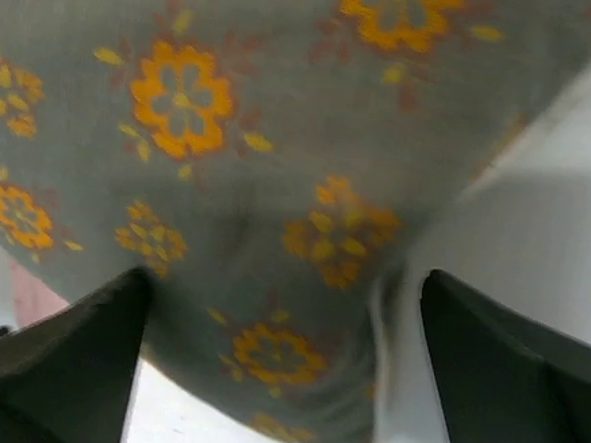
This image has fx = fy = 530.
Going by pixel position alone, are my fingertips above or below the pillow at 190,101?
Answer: The fingertips appear below the pillow at 190,101 in the frame.
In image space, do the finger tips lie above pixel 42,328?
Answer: Yes.
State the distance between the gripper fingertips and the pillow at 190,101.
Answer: Looks like 2.4 inches.
